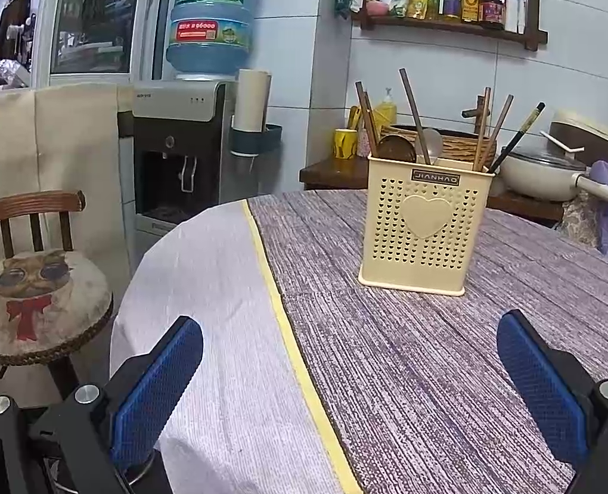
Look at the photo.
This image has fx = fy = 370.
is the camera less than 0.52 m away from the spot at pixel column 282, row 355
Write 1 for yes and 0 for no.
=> 1
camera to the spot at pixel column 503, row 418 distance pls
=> Around 23.2 cm.
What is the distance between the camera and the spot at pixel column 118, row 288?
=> Roughly 108.4 cm.
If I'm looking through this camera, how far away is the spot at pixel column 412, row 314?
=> Depth: 37.7 cm.
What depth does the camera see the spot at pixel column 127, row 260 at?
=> Its depth is about 110.7 cm.
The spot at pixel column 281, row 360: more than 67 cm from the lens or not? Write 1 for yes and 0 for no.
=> 0
